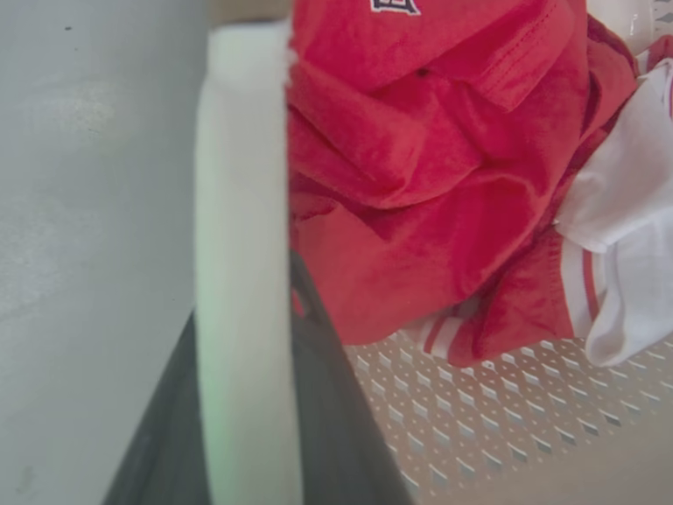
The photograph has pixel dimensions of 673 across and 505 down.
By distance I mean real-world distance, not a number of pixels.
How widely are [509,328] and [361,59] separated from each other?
144 millimetres

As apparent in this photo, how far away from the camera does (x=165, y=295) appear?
8.33 inches

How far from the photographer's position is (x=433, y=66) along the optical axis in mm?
185

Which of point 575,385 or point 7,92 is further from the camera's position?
point 575,385

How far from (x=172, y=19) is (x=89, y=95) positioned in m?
0.051

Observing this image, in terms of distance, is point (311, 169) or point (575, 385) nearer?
point (311, 169)

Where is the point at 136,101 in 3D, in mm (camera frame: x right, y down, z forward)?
(-91, -69, 182)

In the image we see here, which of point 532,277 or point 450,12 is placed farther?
point 532,277

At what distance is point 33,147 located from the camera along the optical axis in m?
0.175

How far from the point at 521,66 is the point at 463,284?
9.8 centimetres

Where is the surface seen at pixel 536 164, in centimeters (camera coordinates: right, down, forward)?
(8.7, -3.9, 20.1)

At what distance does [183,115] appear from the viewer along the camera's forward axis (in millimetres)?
190

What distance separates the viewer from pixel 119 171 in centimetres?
18.9

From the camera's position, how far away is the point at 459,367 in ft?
0.747

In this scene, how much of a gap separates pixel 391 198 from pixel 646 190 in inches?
4.53

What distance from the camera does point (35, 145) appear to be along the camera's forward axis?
175 millimetres

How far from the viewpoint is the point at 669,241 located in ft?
0.672

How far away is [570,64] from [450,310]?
124 mm

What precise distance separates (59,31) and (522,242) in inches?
9.16

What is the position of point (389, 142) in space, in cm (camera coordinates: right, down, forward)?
(2.0, -4.4, 17.4)

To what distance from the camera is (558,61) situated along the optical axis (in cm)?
19.8
